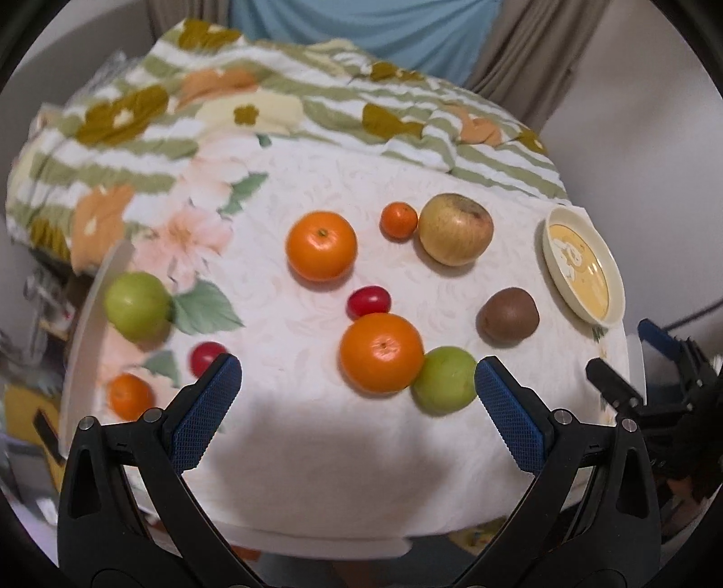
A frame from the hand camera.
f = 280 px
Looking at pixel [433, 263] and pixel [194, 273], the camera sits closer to pixel [194, 273].
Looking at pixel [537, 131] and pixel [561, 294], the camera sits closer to pixel [561, 294].
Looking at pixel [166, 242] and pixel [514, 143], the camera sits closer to pixel [166, 242].
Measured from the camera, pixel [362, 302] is 212 millimetres away.
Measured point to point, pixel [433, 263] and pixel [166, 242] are 263 millimetres apart.
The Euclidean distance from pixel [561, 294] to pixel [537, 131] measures 1336 millimetres.
